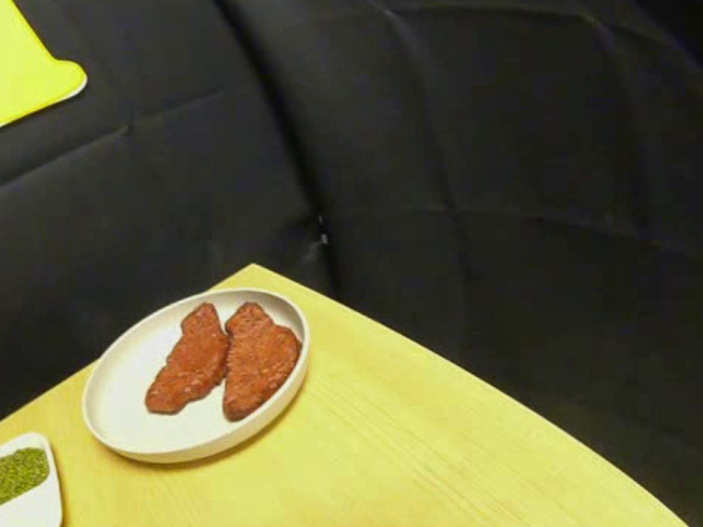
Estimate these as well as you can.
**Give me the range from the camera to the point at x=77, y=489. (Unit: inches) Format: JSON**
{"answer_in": 11.0}

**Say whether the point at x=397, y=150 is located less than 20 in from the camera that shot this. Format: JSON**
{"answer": false}

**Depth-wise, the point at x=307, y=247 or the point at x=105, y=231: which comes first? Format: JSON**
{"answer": "point at x=105, y=231"}

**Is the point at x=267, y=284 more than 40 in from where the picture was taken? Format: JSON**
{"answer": false}

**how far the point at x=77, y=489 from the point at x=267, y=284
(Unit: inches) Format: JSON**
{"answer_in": 12.2}

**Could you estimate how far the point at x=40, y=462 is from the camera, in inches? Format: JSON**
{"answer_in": 11.7}

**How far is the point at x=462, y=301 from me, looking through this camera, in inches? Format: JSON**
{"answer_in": 31.9}

